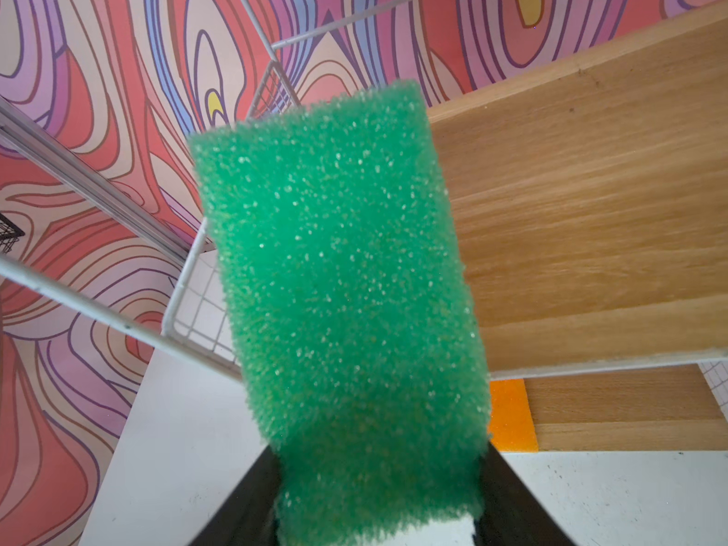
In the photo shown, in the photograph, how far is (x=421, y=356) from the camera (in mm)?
80

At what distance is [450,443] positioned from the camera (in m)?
0.077

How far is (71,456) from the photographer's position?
0.512m

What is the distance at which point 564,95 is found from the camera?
0.608ft

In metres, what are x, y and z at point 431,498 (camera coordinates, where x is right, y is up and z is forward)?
(0.017, -0.052, 0.076)

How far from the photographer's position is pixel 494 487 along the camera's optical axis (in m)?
0.070

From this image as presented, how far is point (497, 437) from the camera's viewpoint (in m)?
0.298

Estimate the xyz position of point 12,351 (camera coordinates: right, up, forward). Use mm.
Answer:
(-521, -109, 474)

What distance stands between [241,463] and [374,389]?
0.431m

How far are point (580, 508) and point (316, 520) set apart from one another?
318 mm

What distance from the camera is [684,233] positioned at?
121 millimetres

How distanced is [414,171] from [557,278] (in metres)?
0.090

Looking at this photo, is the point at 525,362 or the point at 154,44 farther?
the point at 154,44

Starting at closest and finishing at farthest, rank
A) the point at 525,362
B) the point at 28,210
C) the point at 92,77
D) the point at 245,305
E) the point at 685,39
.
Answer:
the point at 245,305
the point at 525,362
the point at 685,39
the point at 92,77
the point at 28,210

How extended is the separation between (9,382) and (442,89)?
742 mm

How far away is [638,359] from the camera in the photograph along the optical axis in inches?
4.27

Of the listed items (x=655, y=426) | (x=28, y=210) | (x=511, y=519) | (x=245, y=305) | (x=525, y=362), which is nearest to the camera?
(x=511, y=519)

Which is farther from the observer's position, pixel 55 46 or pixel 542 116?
pixel 55 46

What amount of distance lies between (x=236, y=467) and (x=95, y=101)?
0.549 meters

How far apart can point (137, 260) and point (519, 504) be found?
78.3 cm

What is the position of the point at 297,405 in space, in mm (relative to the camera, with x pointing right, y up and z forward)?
(-17, -32, 80)

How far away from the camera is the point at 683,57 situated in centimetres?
16.4

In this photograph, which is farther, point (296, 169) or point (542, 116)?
point (542, 116)
